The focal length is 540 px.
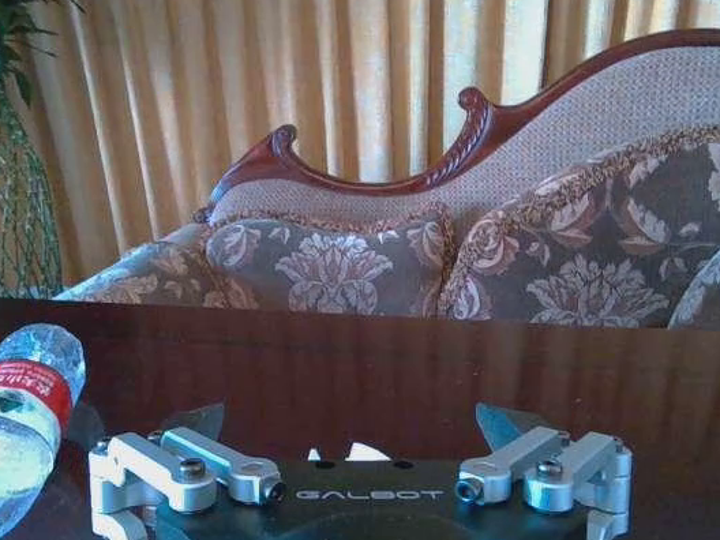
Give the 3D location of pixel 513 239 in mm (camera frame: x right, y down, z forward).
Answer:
(375, -74, 1342)

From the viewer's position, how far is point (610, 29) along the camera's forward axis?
6.295ft

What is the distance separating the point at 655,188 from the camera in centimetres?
126.3

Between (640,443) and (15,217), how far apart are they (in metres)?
2.007

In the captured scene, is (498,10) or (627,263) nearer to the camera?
(627,263)

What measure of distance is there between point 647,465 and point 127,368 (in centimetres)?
37.9

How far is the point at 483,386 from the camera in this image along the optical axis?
38.6 cm

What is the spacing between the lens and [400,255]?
1447 millimetres

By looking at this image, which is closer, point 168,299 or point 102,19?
point 168,299

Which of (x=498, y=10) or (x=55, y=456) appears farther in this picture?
(x=498, y=10)

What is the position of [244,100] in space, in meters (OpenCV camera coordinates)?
(-0.476, -0.700, 2.201)

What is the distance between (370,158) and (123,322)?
1.750 meters

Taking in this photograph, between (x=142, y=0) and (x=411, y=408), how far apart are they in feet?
7.598

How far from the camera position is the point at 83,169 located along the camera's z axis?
2425mm

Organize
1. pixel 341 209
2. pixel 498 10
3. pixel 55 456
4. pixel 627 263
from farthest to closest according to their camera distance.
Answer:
pixel 498 10, pixel 341 209, pixel 627 263, pixel 55 456

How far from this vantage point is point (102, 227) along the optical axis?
2.505 metres

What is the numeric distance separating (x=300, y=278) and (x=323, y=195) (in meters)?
0.324

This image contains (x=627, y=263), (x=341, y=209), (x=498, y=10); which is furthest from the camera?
(x=498, y=10)

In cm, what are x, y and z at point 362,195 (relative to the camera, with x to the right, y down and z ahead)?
(0.5, -22.6, 164.3)

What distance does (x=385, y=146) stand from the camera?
7.022ft

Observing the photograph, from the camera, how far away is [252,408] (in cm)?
37.3

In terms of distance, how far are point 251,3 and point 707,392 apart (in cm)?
212.9

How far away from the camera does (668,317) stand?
1.273 m
